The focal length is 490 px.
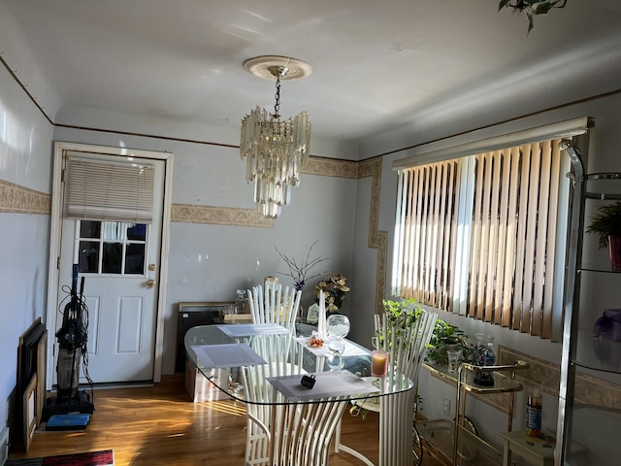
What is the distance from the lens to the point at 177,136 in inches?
184

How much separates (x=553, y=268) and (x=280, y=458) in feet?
6.15

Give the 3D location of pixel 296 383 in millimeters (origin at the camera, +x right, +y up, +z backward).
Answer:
(-65, -692, -2258)

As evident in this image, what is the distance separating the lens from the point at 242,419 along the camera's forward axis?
3939 mm

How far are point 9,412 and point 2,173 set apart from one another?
1.51 meters

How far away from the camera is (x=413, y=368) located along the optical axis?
9.30 ft

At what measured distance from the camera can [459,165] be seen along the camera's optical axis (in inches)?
140

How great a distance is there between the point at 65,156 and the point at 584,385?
14.1 feet

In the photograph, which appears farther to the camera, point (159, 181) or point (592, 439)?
point (159, 181)

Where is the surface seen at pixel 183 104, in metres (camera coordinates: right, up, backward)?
(-1.04, 1.05, -4.04)

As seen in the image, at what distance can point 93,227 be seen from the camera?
178 inches

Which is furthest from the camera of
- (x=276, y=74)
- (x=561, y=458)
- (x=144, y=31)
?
(x=276, y=74)

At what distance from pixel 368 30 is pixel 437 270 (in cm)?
199

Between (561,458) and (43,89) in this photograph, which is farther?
(43,89)

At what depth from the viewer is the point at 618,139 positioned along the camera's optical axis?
95.7 inches

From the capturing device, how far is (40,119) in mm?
3725

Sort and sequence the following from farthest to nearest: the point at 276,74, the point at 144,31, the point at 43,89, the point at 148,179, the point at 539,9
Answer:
1. the point at 148,179
2. the point at 43,89
3. the point at 276,74
4. the point at 144,31
5. the point at 539,9

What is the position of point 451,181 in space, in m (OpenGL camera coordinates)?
(1.04, 0.38, -3.63)

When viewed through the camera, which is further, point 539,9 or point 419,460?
point 419,460

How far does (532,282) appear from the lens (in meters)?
2.86

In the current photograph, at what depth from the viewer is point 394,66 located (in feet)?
9.30

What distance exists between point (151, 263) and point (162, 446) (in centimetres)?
181

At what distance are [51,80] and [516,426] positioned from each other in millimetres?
3868
